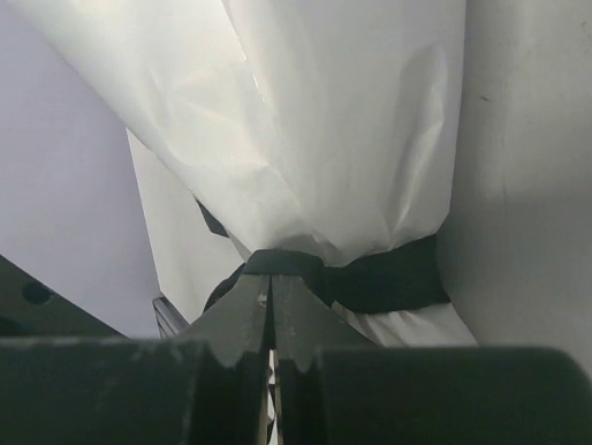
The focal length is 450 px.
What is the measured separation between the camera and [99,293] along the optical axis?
28.13 inches

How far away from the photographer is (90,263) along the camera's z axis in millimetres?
700

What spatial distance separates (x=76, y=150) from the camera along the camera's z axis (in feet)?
2.186

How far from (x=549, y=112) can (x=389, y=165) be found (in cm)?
4.0

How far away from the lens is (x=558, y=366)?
34 mm

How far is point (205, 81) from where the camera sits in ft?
0.409

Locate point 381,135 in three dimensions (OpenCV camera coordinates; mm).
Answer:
(21, -21, 109)

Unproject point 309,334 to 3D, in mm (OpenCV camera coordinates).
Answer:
(2, 20, 80)

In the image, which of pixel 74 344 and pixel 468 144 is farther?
pixel 468 144

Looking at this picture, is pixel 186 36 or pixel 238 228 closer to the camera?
pixel 186 36

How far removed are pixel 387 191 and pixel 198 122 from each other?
59 mm

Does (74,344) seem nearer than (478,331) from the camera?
Yes

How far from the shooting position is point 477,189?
5.29 inches

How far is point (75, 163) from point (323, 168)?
2.161 ft

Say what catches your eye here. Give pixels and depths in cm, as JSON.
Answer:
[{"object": "paper", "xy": [310, 97], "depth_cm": 10.4}]

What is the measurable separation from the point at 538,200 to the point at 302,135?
0.064m

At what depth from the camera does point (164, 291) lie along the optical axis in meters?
0.659

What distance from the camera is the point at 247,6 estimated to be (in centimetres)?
9.3
